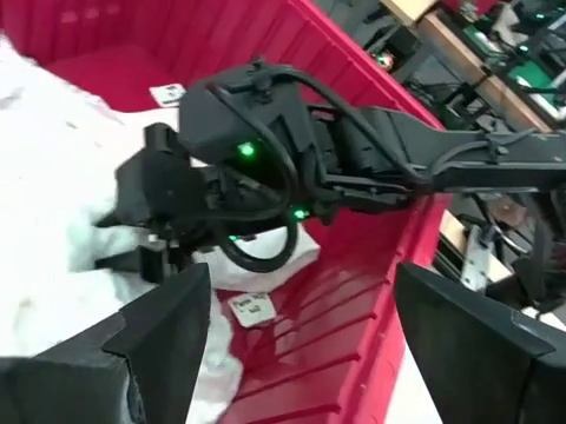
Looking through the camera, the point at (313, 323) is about 12.2 in away.
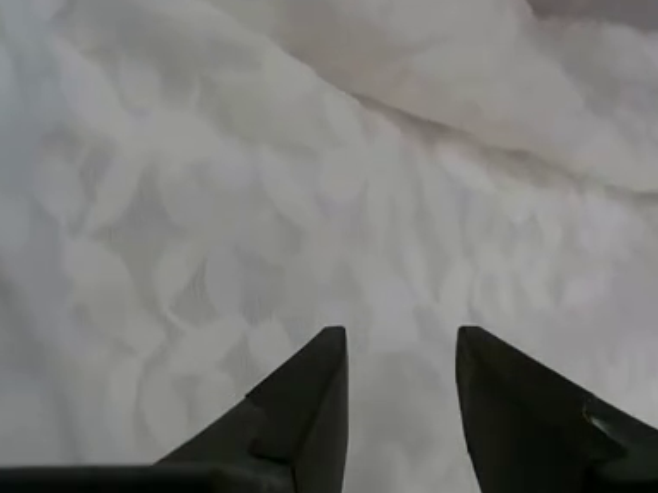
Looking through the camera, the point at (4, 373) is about 4.7 in away.
